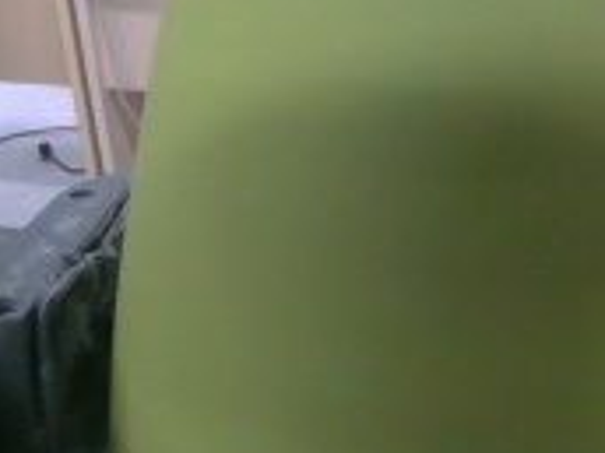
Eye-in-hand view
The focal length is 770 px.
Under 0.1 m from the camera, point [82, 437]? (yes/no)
yes

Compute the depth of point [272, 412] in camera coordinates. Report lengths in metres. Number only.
0.062

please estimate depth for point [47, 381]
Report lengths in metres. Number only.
0.073

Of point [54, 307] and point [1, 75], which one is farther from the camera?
point [1, 75]

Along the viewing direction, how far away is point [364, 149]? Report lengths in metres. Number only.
0.056

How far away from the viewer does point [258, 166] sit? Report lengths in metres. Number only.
0.059

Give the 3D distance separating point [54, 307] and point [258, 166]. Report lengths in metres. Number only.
0.027

